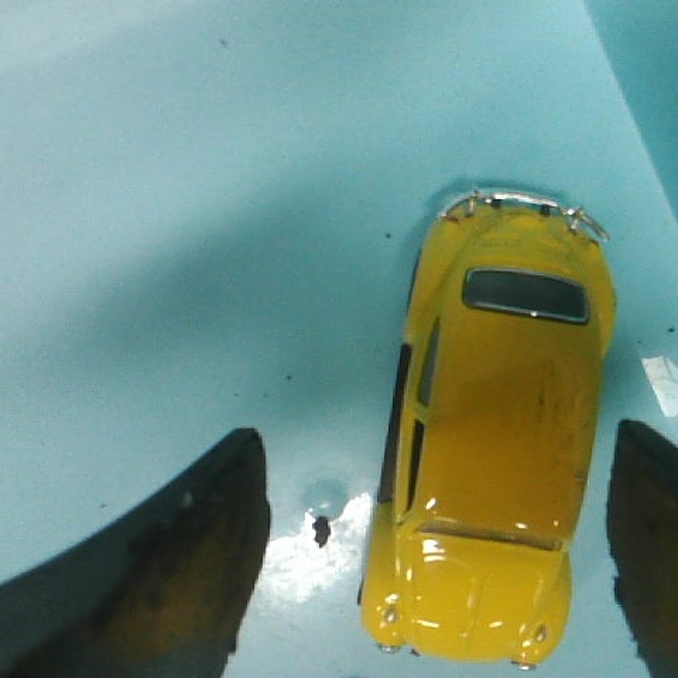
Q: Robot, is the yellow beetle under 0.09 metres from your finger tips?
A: yes
